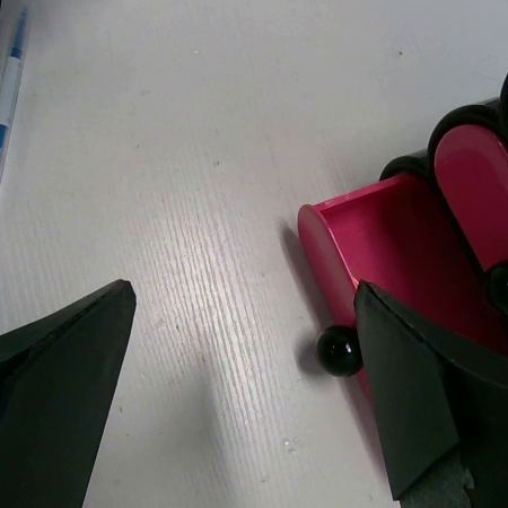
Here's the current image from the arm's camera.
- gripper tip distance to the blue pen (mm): 216
